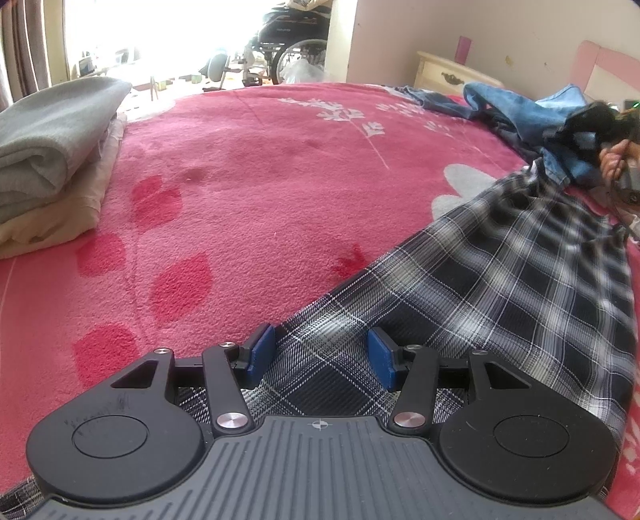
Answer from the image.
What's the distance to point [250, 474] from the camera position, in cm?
around 4.5 cm
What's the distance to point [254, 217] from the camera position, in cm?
around 21.3 cm
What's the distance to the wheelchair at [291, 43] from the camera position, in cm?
around 132.6 cm
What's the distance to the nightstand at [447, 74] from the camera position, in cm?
around 103.6 cm
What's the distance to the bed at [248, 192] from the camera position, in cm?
around 23.3 cm
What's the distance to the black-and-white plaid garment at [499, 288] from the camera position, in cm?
around 18.4 cm
